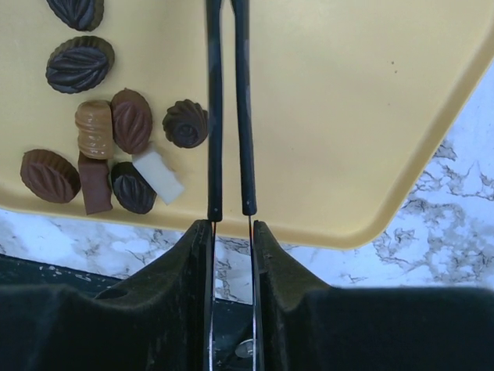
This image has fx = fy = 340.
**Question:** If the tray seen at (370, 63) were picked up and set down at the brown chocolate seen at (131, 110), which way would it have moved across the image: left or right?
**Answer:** left

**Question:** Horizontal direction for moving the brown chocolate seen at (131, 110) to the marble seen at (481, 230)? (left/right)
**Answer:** right

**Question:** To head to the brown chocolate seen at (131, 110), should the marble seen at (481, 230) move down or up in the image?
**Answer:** up

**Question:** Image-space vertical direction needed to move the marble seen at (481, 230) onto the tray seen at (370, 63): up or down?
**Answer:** up

